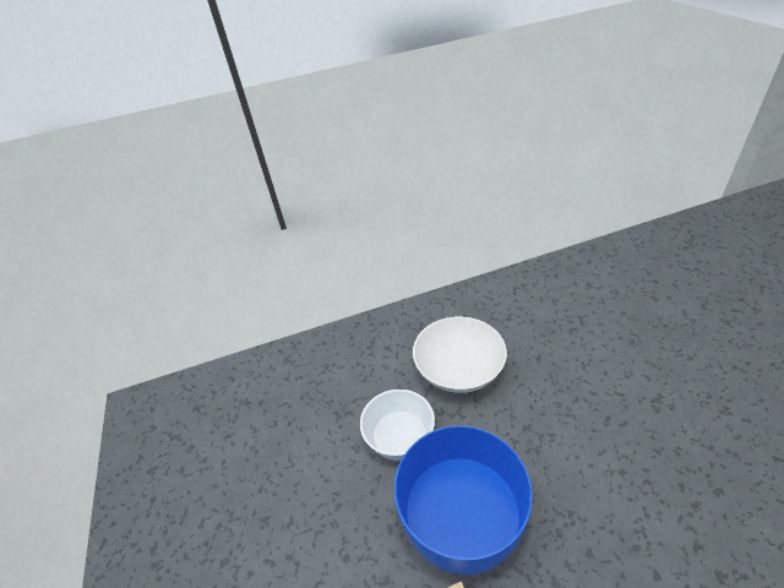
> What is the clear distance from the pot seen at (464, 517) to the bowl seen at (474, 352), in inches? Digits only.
3.2
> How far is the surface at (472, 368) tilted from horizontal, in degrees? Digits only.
1
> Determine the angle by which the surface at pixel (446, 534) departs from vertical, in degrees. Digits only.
90
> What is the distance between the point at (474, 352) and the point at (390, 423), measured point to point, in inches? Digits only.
8.0
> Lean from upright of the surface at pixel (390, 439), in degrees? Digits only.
90
